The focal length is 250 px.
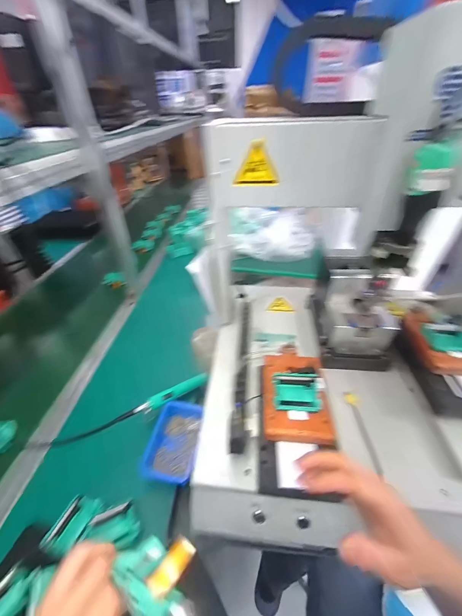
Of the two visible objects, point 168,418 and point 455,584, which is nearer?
point 455,584

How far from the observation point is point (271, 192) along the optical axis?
616mm

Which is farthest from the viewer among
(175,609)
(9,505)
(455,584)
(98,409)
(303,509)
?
(98,409)

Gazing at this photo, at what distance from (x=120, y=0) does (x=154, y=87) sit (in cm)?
73.5

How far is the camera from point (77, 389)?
2.147ft

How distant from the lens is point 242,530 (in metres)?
0.396

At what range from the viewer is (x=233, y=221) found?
1.183 m

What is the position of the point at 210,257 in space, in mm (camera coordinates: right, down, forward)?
(-43, -107, 524)

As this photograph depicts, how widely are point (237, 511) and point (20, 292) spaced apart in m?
1.105

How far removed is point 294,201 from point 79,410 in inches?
28.84

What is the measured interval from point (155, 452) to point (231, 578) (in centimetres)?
79.8

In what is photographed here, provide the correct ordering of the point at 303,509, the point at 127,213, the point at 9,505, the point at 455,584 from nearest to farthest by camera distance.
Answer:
the point at 455,584 < the point at 303,509 < the point at 9,505 < the point at 127,213

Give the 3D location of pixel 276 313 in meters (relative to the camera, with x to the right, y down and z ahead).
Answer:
(0.129, 0.014, 0.689)

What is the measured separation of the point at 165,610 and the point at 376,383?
0.491 m

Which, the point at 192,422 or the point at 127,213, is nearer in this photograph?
the point at 192,422

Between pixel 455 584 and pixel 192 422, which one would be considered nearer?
pixel 455 584

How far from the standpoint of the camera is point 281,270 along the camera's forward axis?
1.189 meters

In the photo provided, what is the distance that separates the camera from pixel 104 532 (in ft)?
1.335

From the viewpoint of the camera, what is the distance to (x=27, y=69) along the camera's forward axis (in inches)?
31.04

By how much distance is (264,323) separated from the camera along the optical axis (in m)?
0.716

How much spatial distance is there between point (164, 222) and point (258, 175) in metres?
1.210

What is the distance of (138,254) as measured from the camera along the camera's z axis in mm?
1223

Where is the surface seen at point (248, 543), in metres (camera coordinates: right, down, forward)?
(0.028, 0.377, 0.392)
